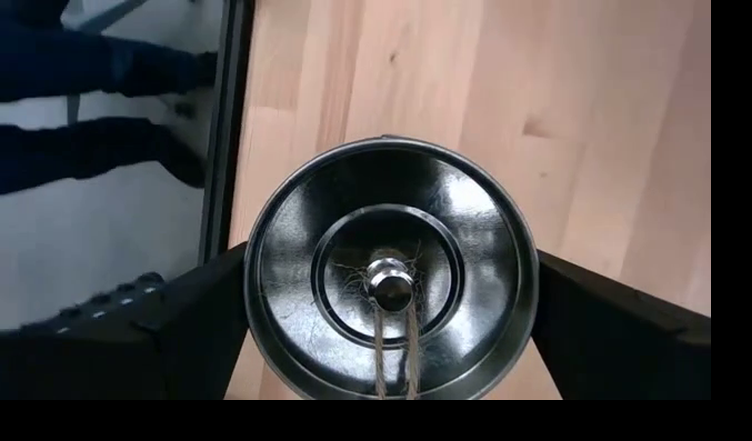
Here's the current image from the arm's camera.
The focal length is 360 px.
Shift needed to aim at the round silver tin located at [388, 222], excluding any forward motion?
0.1 in left; 0.7 in up
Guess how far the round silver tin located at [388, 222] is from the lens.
about 3.6 in
